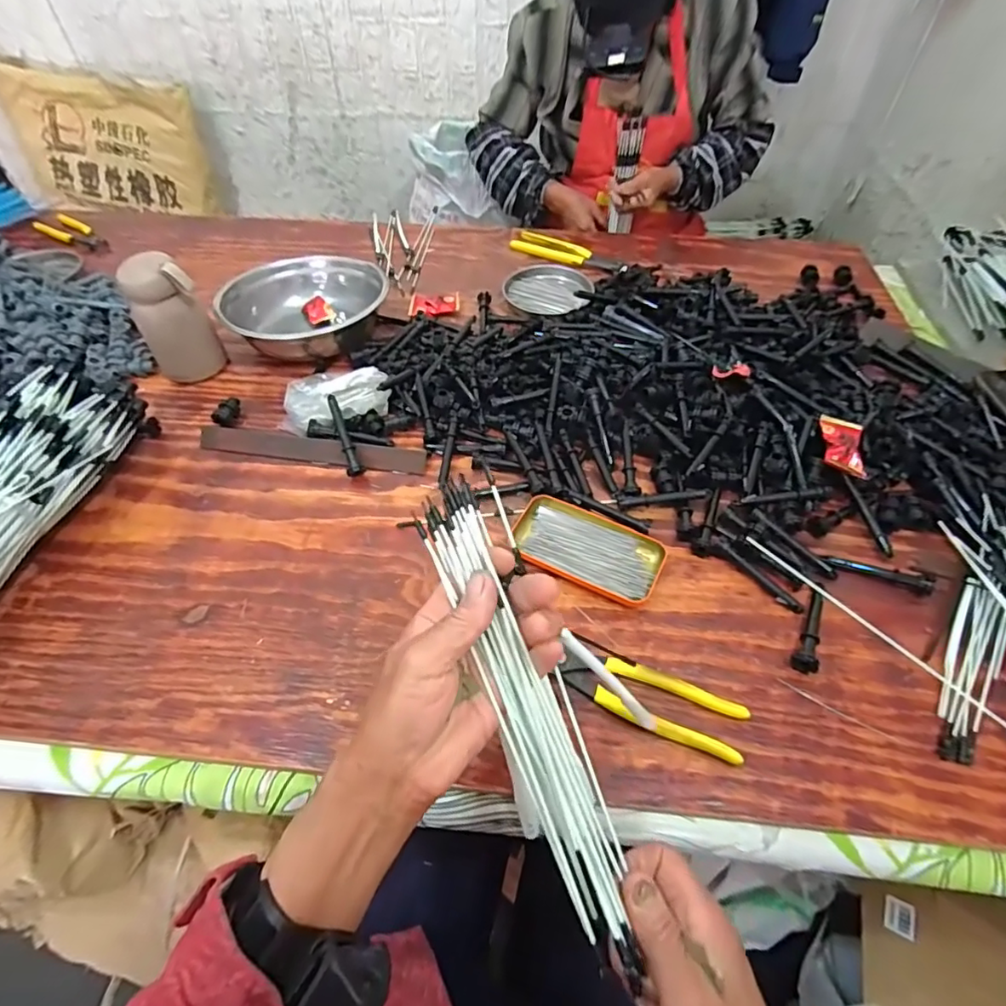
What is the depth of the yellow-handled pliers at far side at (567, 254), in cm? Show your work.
Edges: (511, 238), (626, 270)
True size ≈ 19.8 cm
Apparent size = sqrt((626 - 511)^2 + (270 - 238)^2) = 119 px
Focal length ≈ 550 px
Depth = focal length * true size / apparent size = 550 * 19.8 / 119 = 91.5 cm
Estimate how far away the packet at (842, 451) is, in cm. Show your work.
Edges: (821, 416), (866, 478)
True size ≈ 8.0 cm
Apparent size = sqrt((866 - 821)^2 + (478 - 416)^2) = 77 px
Depth = focal length * true size / apparent size = 550 * 8.0 / 77 = 57.1 cm
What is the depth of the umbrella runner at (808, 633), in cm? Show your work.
Edges: (811, 591), (806, 674)
True size ≈ 7.4 cm
Apparent size = sqrt((811 - 806)^2 + (674 - 591)^2) = 83 px
Depth = focal length * true size / apparent size = 550 * 7.4 / 83 = 49.0 cm
